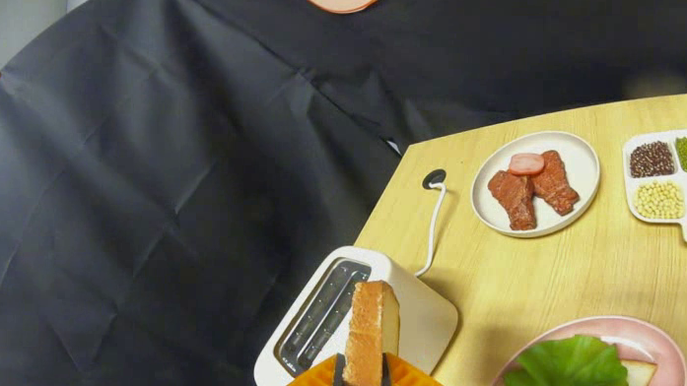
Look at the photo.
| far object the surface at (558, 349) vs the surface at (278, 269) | surface at (278, 269) |
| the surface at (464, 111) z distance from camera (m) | 0.855 |
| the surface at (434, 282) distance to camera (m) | 0.443 |
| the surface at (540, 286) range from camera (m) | 0.313 |
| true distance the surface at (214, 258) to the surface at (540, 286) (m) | 0.850 |
